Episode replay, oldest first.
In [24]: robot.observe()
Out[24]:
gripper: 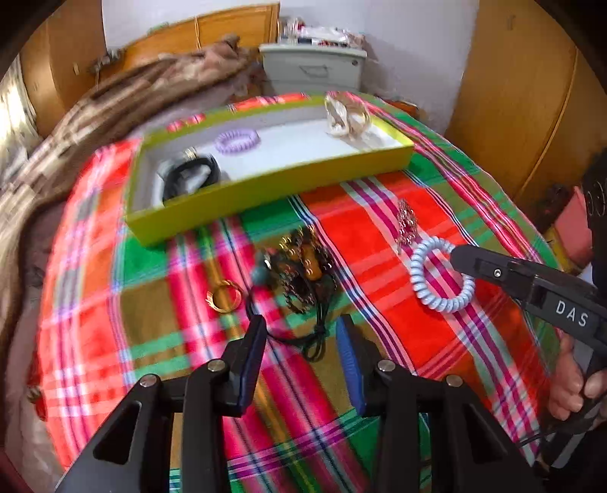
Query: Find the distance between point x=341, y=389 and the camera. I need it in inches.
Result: 4 inches
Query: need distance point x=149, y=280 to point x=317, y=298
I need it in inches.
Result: 5 inches
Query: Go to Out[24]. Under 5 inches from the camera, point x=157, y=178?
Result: nope
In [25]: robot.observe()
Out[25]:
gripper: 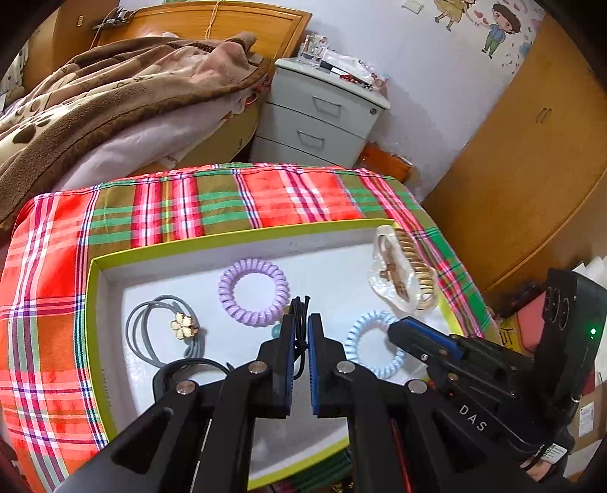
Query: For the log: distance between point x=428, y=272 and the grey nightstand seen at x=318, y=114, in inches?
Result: 28 inches
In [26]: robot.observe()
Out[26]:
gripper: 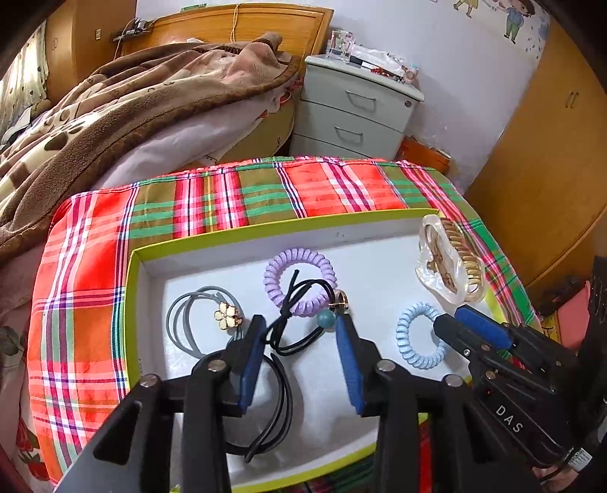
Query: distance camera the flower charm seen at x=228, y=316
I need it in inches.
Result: 5 inches
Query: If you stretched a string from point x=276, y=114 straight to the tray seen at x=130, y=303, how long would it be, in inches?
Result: 28 inches
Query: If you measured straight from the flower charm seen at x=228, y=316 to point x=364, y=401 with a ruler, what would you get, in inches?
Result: 4 inches
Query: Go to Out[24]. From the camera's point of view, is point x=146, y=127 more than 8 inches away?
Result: yep
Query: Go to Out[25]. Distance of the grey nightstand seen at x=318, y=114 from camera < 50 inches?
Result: yep
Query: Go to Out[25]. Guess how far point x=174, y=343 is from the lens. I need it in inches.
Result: 5 inches
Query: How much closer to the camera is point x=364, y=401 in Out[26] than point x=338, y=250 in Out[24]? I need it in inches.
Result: 4 inches
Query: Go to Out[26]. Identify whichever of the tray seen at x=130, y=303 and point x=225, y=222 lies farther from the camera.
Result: point x=225, y=222
